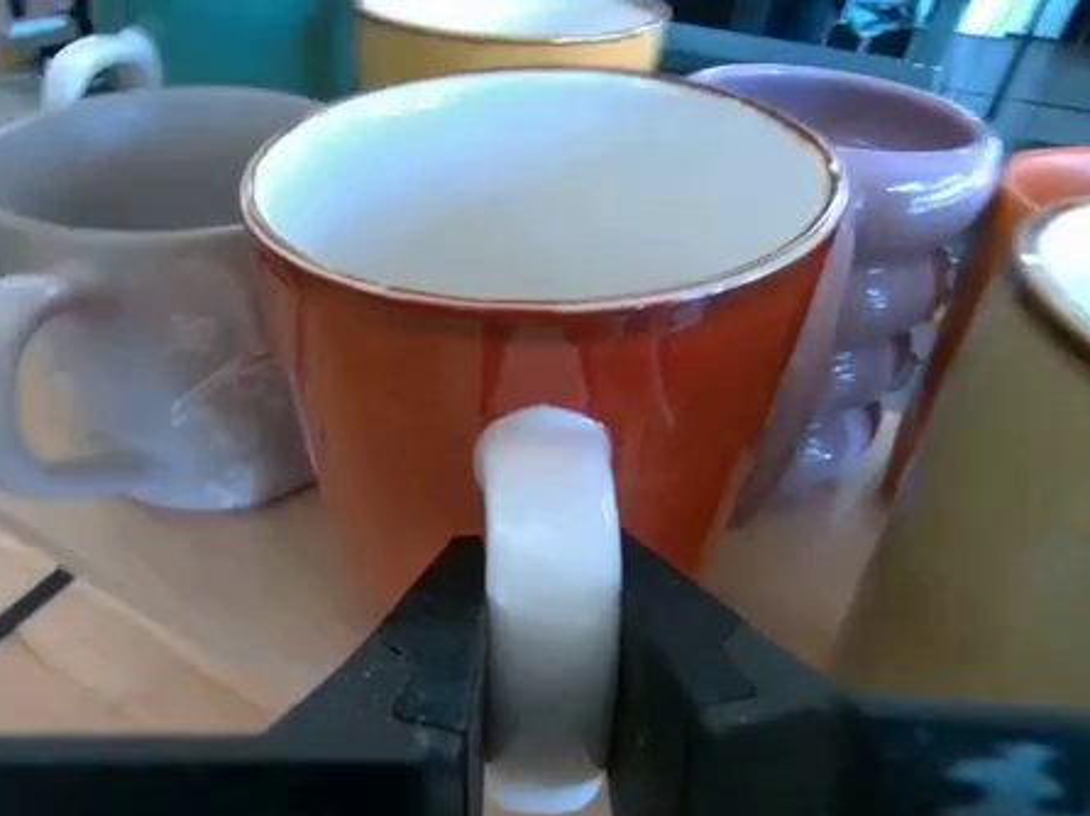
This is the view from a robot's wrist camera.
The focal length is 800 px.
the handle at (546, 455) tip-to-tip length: 48 millimetres
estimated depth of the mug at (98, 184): 227 millimetres
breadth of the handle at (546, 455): 13 millimetres
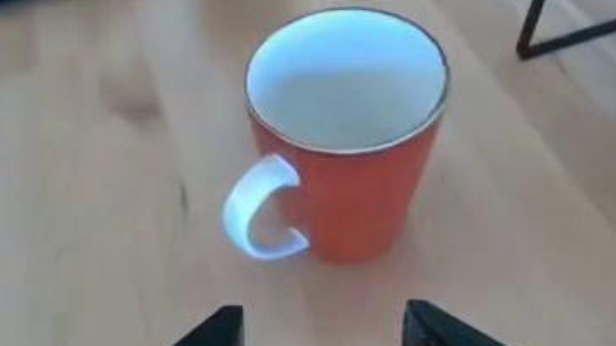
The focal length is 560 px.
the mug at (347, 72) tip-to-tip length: 137 millimetres
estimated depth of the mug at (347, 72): 262 millimetres
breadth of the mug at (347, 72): 84 millimetres
